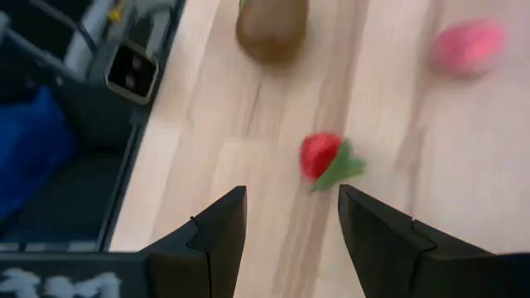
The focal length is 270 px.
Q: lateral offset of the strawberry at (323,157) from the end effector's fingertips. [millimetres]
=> right: 23 mm
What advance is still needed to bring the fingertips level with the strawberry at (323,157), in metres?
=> ~0.050 m
